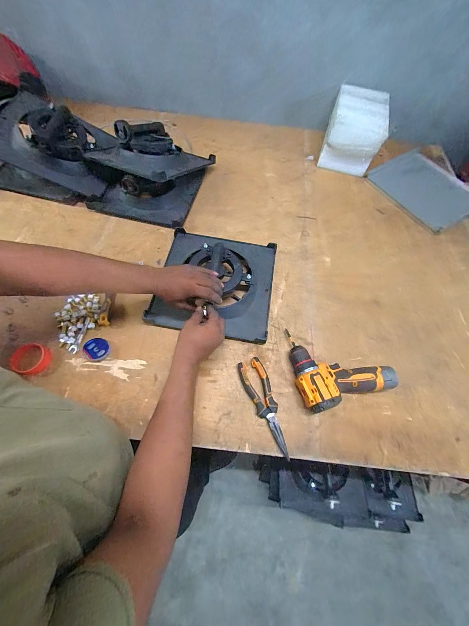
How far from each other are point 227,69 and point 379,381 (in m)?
1.26

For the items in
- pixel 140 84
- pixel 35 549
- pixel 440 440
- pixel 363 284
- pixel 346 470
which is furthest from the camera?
pixel 140 84

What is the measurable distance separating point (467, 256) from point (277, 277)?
0.61 metres

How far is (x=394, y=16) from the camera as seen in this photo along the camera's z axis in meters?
0.70

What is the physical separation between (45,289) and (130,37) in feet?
3.96

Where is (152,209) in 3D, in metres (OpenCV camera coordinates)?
(-0.254, -0.319, 0.708)

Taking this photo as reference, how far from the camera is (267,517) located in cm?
106.8

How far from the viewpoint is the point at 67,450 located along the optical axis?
254 millimetres

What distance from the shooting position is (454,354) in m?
0.57

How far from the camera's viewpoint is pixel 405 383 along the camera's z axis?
1.740 ft

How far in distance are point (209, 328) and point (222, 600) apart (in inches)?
49.68

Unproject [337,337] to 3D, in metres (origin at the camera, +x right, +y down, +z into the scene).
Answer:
(0.262, 0.063, 0.584)

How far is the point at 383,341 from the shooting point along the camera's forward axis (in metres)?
0.58

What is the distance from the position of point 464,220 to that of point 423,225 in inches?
4.61

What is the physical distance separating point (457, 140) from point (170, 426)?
1.45 meters

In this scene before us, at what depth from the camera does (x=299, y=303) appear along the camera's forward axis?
2.031 ft

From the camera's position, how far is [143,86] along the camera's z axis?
3.555 feet

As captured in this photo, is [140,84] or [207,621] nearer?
[207,621]

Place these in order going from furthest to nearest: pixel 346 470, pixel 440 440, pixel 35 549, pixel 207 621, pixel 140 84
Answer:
pixel 140 84
pixel 207 621
pixel 346 470
pixel 440 440
pixel 35 549

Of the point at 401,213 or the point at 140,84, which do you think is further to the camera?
the point at 140,84

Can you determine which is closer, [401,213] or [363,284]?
[363,284]

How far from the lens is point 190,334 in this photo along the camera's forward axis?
425mm

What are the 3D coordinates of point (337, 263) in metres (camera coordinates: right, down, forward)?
(0.308, -0.148, 0.687)
